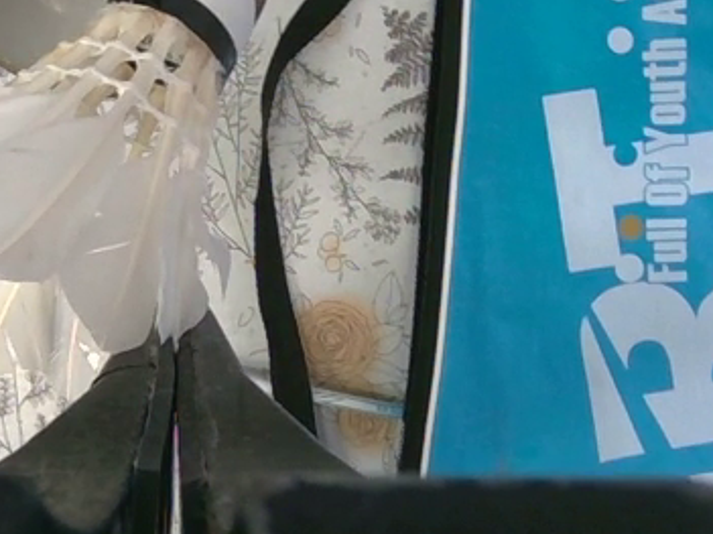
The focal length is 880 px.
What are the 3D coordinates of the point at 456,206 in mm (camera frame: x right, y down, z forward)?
(42, -28, 407)

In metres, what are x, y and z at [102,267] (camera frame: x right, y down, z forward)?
(-0.036, 0.000, 0.121)

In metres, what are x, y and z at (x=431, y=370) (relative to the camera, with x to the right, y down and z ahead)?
(0.031, 0.045, 0.403)

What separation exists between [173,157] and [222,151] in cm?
29.2

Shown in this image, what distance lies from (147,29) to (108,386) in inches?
2.65

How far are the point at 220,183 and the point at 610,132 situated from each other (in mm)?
182

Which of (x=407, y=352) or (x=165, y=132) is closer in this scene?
(x=165, y=132)

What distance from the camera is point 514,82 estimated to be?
42.1 cm

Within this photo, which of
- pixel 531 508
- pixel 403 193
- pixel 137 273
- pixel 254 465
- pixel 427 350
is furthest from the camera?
pixel 403 193

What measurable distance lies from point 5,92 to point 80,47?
0.052ft

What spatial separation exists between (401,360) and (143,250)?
327 millimetres

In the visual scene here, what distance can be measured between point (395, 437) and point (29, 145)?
13.64 inches

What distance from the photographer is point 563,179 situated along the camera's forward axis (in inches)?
16.89

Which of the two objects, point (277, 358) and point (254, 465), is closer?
point (254, 465)

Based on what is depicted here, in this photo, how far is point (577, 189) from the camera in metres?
0.431

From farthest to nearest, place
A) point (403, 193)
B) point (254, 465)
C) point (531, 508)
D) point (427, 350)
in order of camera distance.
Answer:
1. point (403, 193)
2. point (427, 350)
3. point (254, 465)
4. point (531, 508)

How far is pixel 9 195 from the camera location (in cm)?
11.5

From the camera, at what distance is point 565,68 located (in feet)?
1.397

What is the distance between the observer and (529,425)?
427mm

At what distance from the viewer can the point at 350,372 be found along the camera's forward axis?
44.0cm

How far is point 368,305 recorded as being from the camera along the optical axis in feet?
1.443

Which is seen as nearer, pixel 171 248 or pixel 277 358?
pixel 171 248

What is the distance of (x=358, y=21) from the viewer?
430 millimetres
